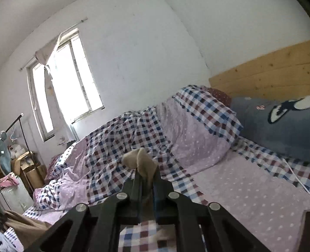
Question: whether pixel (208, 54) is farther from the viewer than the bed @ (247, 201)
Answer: Yes

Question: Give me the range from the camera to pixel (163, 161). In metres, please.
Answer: 0.649 m

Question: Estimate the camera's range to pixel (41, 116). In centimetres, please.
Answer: 124.0 cm

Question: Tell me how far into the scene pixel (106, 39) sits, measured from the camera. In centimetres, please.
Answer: 116.9 cm

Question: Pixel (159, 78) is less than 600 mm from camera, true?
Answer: No

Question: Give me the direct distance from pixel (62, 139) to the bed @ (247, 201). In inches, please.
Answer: 56.9 in

